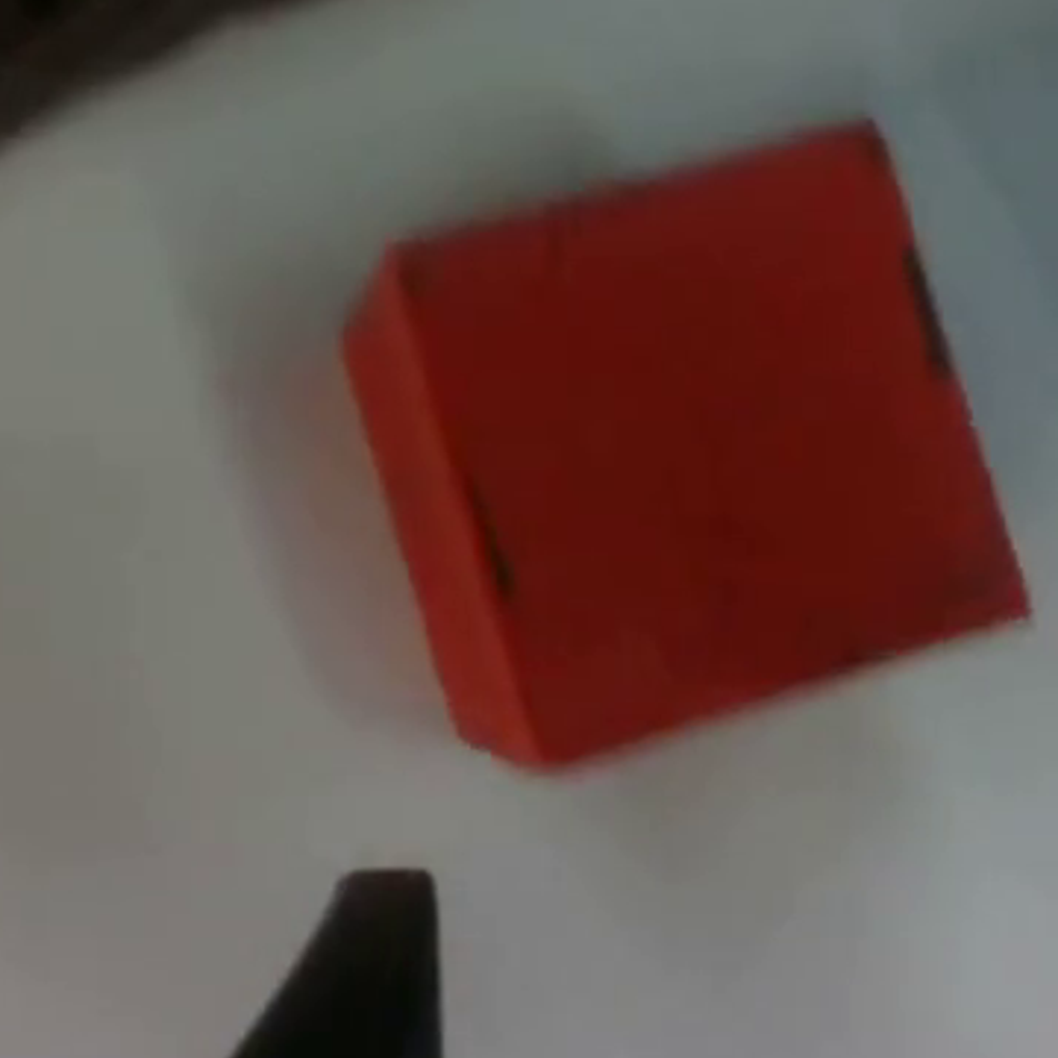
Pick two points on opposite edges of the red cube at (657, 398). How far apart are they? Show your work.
Actual span ≈ 4.9 cm
Endpoints: (593, 191), (754, 705)
Span in the image = √((754 − 593)² + (705 − 191)²) = 539 px
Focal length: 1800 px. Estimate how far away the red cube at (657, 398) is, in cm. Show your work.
Depth = focal length × actual span / span in the image = 1800 × 4.9 / 539 = 16.4 cm
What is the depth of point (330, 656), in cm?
20.6
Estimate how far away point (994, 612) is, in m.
0.17
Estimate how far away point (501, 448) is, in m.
0.16
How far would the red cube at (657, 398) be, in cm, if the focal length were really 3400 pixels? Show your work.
Depth = focal length × actual span / span in the image = 3400 × 4.9 / 539 = 30.9 cm
